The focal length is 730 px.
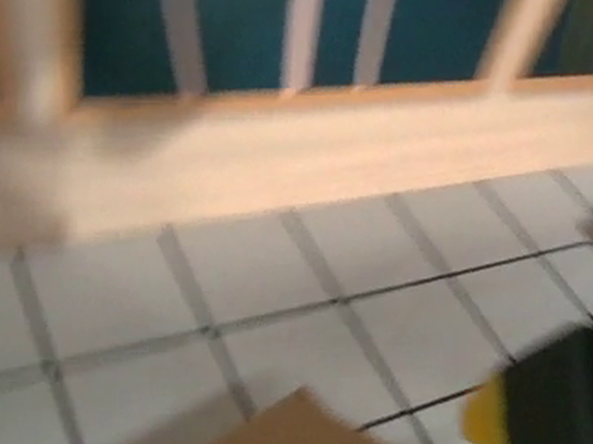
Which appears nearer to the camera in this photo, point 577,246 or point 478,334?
point 478,334

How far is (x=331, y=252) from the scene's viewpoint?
0.565m

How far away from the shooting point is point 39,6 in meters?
0.402

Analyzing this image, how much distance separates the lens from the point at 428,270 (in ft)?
1.877

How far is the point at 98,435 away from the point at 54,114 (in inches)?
7.38

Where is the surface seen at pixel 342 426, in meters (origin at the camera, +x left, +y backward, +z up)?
(-0.024, -0.375, -0.108)

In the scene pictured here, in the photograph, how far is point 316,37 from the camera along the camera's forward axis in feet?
1.596

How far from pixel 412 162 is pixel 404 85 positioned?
0.278 feet

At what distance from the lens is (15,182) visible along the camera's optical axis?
0.469m

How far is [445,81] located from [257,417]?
308mm

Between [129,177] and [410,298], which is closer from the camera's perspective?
[129,177]

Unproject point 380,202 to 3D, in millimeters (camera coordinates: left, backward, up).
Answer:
(-73, -622, 16)

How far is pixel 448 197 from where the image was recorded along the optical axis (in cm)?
64.9

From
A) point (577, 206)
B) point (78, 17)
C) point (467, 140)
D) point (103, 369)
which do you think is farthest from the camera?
point (577, 206)

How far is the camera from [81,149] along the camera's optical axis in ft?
1.552

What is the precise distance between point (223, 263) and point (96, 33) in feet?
0.594

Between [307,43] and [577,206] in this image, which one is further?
[577,206]

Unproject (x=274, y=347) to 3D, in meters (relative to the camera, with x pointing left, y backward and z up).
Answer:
(0.014, -0.487, -0.085)

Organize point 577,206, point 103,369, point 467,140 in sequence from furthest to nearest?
point 577,206 > point 467,140 > point 103,369

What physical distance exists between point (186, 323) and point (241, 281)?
56 mm

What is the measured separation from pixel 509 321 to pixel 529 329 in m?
0.017

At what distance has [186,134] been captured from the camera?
498 millimetres

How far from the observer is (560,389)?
0.263 metres
